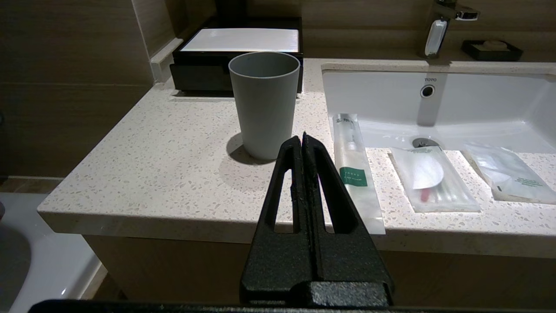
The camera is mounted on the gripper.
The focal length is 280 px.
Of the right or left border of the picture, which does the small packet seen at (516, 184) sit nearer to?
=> right
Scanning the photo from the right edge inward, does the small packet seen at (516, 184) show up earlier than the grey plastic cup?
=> yes
